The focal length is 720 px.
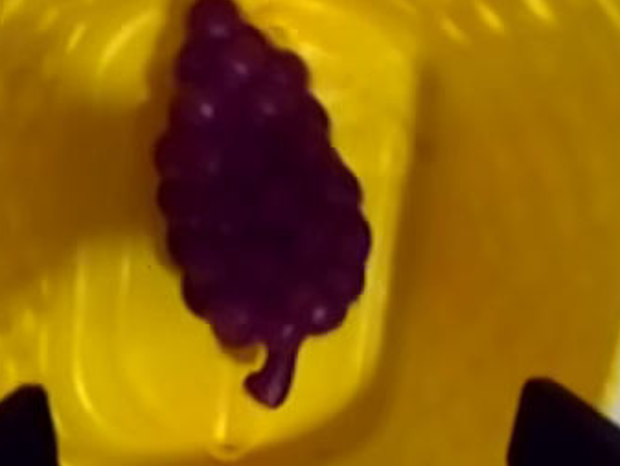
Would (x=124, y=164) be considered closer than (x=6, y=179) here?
No

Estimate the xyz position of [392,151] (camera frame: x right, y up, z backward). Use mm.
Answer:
(31, 31, -268)

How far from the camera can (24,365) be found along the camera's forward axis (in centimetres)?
24.2

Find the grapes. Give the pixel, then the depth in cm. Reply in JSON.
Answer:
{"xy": [258, 216], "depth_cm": 24.0}

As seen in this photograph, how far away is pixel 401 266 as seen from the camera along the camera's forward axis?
274 millimetres

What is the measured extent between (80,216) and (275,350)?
0.291 feet

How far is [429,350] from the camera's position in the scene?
10.44 inches

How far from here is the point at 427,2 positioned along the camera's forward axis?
0.770ft

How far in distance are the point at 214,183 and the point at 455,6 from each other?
0.10 metres

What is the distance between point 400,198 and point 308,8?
7.9cm

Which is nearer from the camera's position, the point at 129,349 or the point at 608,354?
the point at 608,354

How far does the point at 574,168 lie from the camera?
0.637 ft

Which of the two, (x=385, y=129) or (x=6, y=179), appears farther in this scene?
(x=385, y=129)

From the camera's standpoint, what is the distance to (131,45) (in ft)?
0.82

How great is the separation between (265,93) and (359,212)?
0.05 metres

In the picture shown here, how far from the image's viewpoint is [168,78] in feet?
0.83

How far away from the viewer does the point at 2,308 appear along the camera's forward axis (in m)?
0.22

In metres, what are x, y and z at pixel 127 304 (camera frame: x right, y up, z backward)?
(-0.070, -0.028, -0.269)
